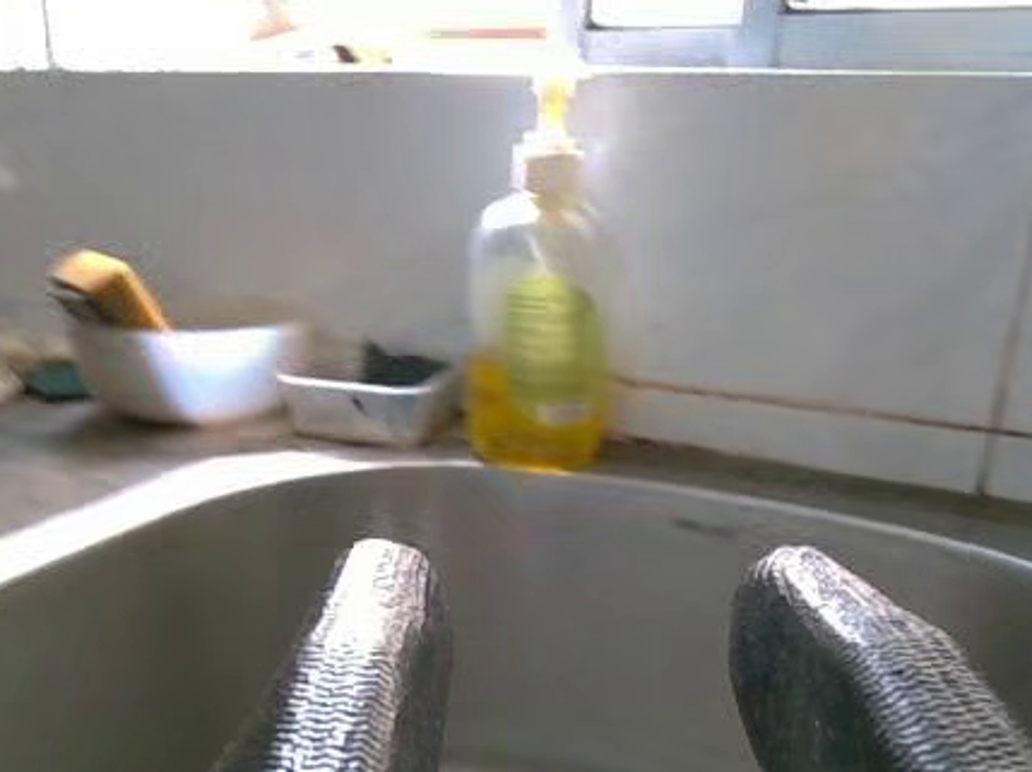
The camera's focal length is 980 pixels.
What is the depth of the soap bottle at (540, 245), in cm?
46.8
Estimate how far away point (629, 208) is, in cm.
50.7
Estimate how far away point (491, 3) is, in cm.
68.8
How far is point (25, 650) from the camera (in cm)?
36.2
